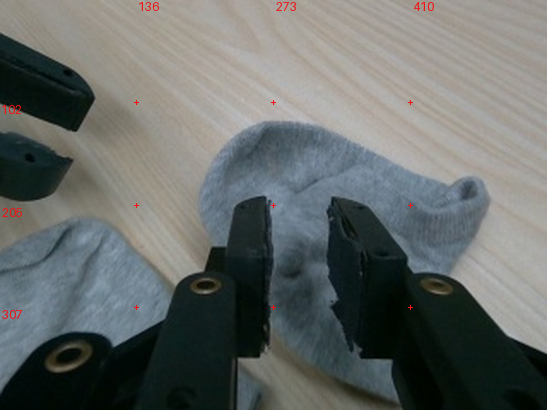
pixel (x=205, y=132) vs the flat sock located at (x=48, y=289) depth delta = 1.5 inches
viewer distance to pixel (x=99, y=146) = 6.6 inches
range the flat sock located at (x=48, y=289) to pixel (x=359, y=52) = 6.9 inches
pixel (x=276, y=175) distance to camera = 5.8 inches
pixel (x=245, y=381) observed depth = 4.6 inches
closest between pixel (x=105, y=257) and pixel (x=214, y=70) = pixel (x=105, y=257)
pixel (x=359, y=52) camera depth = 7.5 inches
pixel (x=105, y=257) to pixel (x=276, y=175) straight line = 2.8 inches
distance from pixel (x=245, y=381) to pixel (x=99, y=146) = 4.7 inches
